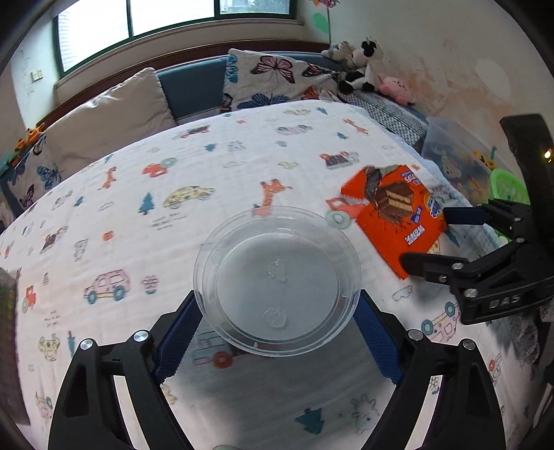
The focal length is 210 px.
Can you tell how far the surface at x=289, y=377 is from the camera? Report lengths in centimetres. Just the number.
10.4
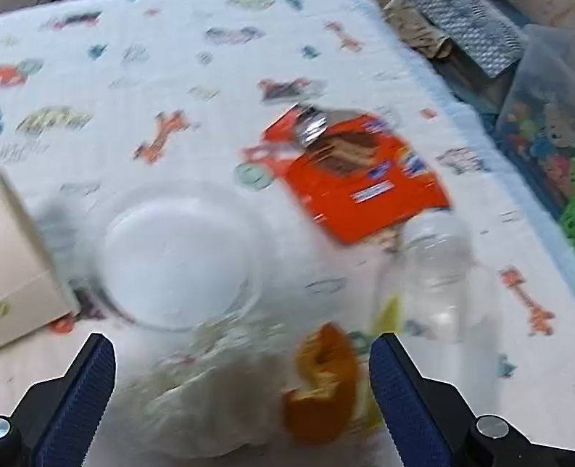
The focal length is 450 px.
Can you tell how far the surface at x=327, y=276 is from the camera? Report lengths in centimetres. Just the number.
23.4
